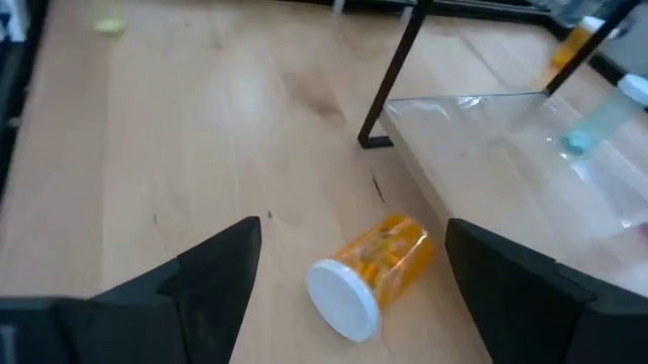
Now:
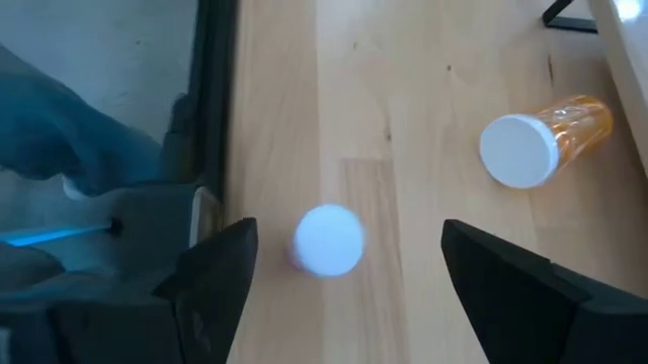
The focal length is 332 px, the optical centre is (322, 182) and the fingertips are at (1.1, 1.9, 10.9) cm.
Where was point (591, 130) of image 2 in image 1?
[408, 256]
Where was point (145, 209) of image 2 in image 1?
out of view
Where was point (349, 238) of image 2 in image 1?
out of view
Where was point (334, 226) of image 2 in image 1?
out of view
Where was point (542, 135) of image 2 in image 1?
[354, 290]
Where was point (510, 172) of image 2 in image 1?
[342, 320]
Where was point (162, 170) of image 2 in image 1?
out of view
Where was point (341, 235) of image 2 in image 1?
out of view
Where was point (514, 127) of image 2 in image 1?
[329, 279]
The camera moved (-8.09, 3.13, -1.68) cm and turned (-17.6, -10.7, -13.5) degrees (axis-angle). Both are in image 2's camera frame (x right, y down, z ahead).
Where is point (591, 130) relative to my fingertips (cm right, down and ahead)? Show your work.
Match in image 1: (408, 256)
Lens distortion: small
Corrected for the turn = (408, 256) rotated by (17.6, 10.7, 13.5) degrees = (466, 181)
Disparity in x = 466 − 591 = -125 px
Pixels from centre = 466 − 322 = 144 px
Depth = (focal length × move right − pixels from centre × move ahead) / disparity = (332 × (-8.09) − 144 × (-1.68)) / (-125) = (-2685.88 − (-241.92)) / (-125) = -2443.96 / (-125) = 19.6 cm
Right of the camera ≈ 16.2 cm
Down from the camera ≈ -3.1 cm
Offset = (right, down, depth) − fingertips = (16.2, -3.1, 19.6) − (1.1, 1.9, 10.9) = (15.1, -5.0, 8.7) cm
Between the fingers? no
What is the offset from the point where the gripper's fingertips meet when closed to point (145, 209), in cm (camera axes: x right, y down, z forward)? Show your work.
Match in image 1: out of view, so can't triangulate
Depth ≈ 12.2 cm
Right of the camera = (x − centre x) × depth / focal length = (145 − 322) × 12.2 / 332 = -6.5 cm
Down from the camera = (y − centre y) × depth / focal length = (209 − 182) × 12.2 / 332 = 1.0 cm
Offset = (right, down, depth) − fingertips = (-6.5, 1.0, 12.2) − (1.1, 1.9, 10.9) = (-7.6, -0.9, 1.3) cm
Between the fingers? no
